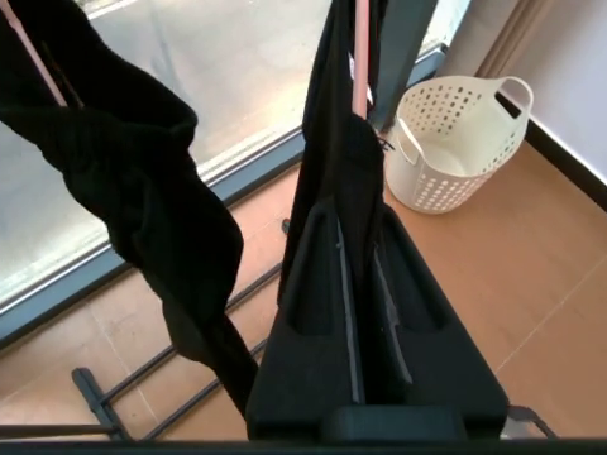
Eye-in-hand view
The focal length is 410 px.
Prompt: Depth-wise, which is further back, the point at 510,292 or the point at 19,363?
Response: The point at 510,292

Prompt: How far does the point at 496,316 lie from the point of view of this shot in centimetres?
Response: 145 cm

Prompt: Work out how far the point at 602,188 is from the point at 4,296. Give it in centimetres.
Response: 220 cm

